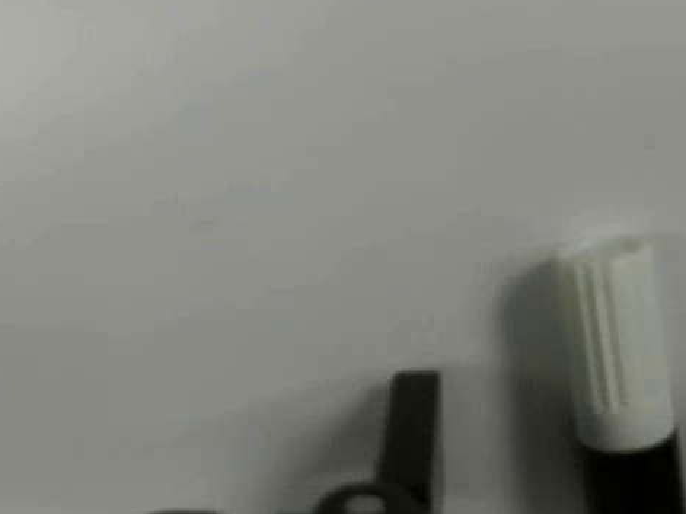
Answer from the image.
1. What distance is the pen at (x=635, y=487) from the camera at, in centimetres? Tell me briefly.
The pen at (x=635, y=487) is at a depth of 15.2 cm.
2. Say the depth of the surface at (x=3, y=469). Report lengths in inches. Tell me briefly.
Relative to the camera, the surface at (x=3, y=469) sits at a depth of 7.1 in.
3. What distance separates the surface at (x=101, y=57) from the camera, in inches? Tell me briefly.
The surface at (x=101, y=57) sits 6.3 in from the camera.
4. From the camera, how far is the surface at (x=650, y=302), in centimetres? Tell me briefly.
From the lens, the surface at (x=650, y=302) is about 14.9 cm away.
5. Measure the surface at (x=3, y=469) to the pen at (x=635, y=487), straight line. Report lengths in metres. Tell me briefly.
Measured in 3D, the distance from the surface at (x=3, y=469) to the pen at (x=635, y=487) is 0.101 m.
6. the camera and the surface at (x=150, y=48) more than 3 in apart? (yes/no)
yes
